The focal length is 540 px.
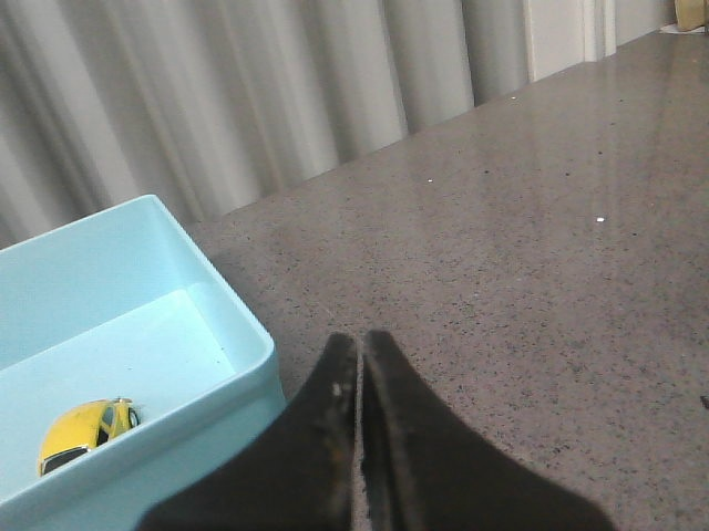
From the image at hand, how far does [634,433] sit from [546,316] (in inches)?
4.27

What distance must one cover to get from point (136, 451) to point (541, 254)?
348mm

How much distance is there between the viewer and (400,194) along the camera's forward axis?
634 millimetres

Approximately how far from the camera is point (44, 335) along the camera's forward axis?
1.594 feet

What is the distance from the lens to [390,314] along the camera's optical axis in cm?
43.3

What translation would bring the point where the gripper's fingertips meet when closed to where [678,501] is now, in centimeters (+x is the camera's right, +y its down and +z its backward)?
(15.3, 8.9, -14.3)

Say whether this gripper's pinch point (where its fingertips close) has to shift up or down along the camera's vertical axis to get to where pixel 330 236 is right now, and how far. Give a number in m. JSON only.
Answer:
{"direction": "up", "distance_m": 0.041}

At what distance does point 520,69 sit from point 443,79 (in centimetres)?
14.9

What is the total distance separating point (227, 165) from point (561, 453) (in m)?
0.543

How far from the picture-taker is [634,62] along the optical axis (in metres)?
0.877

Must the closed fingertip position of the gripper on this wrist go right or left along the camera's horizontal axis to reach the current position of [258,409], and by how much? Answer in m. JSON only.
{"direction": "left", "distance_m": 0.045}

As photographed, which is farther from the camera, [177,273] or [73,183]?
[73,183]

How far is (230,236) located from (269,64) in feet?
0.750

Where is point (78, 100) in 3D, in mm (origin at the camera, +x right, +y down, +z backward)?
(-305, -158, -607)

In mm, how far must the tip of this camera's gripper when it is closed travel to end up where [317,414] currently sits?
40

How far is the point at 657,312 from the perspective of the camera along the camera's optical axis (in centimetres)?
37.3

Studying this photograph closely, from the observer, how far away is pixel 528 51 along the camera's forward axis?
85.6 centimetres

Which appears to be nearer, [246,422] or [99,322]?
[246,422]

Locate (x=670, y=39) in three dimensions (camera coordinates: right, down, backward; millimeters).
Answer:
(540, -350, -944)

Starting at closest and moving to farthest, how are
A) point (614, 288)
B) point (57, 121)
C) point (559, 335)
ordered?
point (559, 335) < point (614, 288) < point (57, 121)

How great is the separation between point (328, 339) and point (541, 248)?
202 millimetres

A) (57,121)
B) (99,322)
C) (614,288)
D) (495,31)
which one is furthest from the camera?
(495,31)

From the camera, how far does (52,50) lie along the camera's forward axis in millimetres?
580

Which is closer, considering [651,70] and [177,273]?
[177,273]

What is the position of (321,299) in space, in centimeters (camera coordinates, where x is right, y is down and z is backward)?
(-2.9, 4.9, -47.4)

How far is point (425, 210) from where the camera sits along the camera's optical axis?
0.583 meters

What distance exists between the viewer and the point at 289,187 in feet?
2.400
